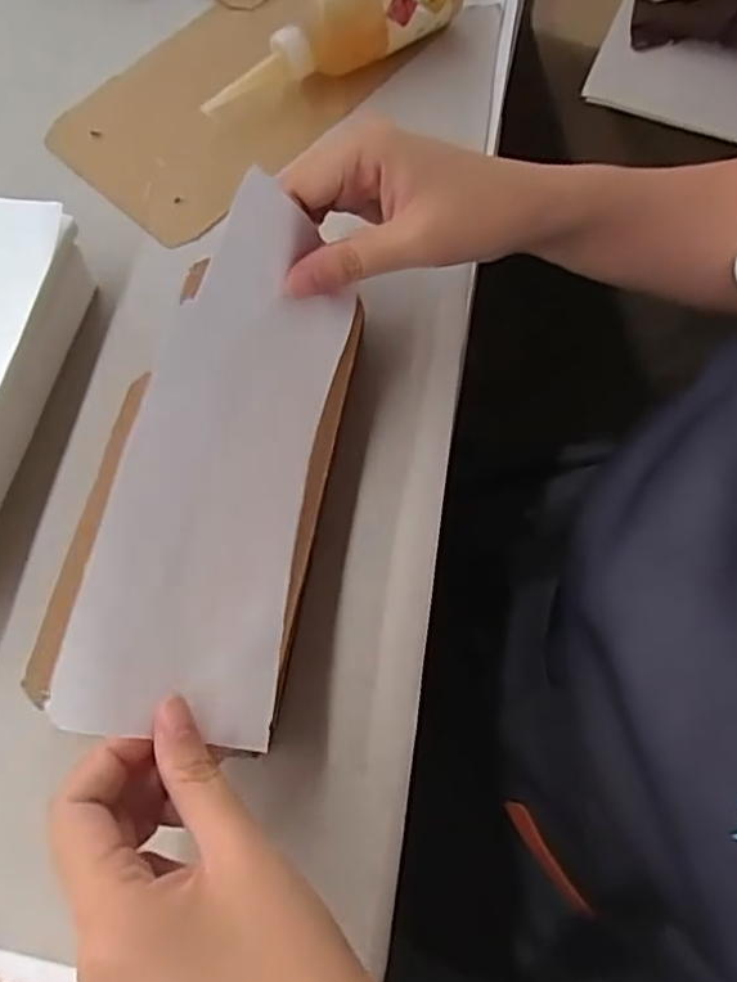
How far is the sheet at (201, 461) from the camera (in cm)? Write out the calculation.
Opposite edges: (260, 170), (142, 734)
True span ≈ 22.9 cm
Span in the image = √((260 - 142)² + (734 - 170)²) = 576 px
Focal length ≈ 770 px
Distance = focal length · true span / span in the image = 770 · 22.9 / 576 = 30.6 cm
